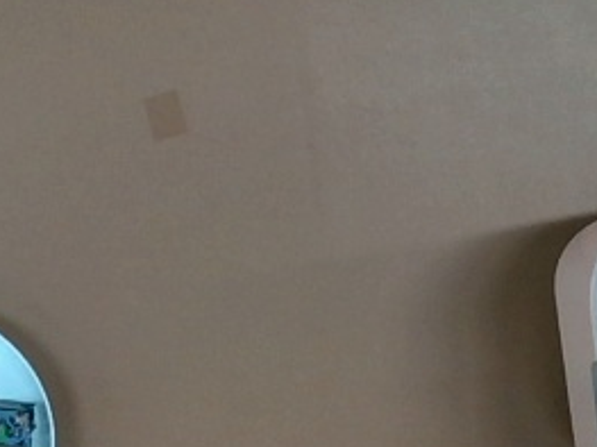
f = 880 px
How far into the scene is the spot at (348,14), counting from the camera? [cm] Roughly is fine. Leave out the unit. 60
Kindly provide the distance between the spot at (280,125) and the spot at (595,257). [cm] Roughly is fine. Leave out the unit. 23
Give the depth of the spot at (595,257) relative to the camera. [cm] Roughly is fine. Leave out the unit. 48
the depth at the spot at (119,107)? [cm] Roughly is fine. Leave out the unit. 59
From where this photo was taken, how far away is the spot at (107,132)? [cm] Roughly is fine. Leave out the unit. 59
